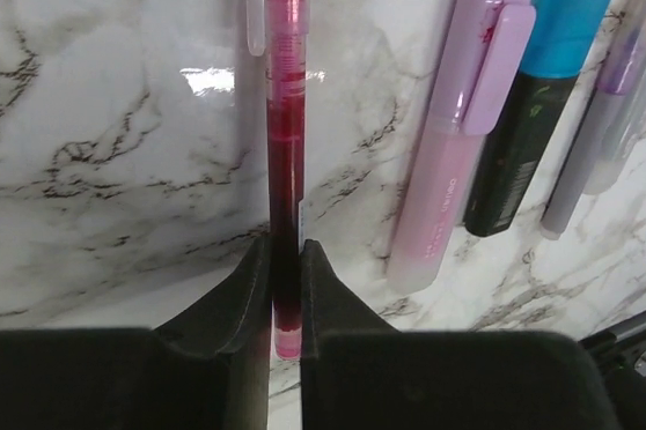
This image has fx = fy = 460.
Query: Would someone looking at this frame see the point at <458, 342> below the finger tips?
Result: Yes.
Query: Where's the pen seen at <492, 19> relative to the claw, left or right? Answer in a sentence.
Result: The pen seen at <492, 19> is positioned to the gripper's right.
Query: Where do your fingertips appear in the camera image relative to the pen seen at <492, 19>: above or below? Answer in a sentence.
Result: In the camera image, the fingertips are below the pen seen at <492, 19>.
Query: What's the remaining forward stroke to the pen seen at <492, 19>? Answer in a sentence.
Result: The fingertips would draw level with the pen seen at <492, 19> after a forward move of 4.1 cm.
